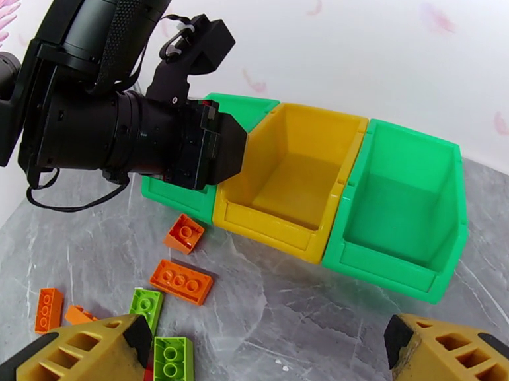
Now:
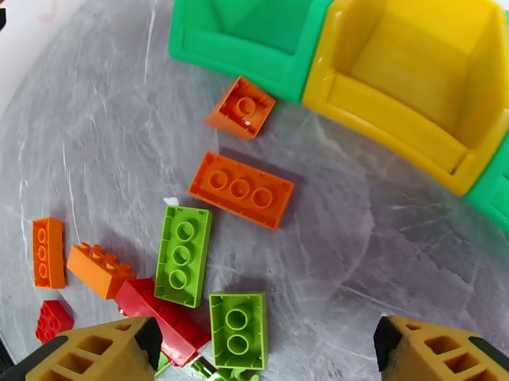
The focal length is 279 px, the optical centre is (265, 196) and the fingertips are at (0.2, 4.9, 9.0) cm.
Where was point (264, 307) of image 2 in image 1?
[189, 348]
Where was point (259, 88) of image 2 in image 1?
[194, 221]
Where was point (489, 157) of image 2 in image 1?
[329, 231]
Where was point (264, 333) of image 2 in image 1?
[188, 364]
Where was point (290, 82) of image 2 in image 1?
[205, 210]
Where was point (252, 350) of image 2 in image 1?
[179, 373]
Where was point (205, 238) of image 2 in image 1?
[156, 308]
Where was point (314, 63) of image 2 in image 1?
[216, 197]
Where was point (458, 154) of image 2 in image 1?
[307, 236]
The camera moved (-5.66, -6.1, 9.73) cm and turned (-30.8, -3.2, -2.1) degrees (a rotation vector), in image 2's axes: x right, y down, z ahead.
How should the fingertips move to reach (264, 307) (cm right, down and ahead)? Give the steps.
In image 1: (189, 348)
Lens distortion: too large to triangulate
Depth by eye ≈ 15.4 cm
Right of the camera ≈ -0.1 cm
Down from the camera ≈ 6.5 cm
From the fingertips = (right, down, depth) − fingertips = (-0.1, 6.5, 15.4) − (0.2, 4.9, 9.0) = (-0.3, 1.6, 6.4) cm
Between the fingers? no
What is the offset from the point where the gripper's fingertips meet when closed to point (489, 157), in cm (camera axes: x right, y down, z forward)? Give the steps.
In image 1: (329, 231)
Lens distortion: too large to triangulate
Depth by eye ≈ 11.6 cm
Right of the camera ≈ 12.9 cm
Down from the camera ≈ -2.3 cm
From the fingertips = (right, down, depth) − fingertips = (12.9, -2.3, 11.6) − (0.2, 4.9, 9.0) = (12.7, -7.2, 2.6) cm
Between the fingers? no
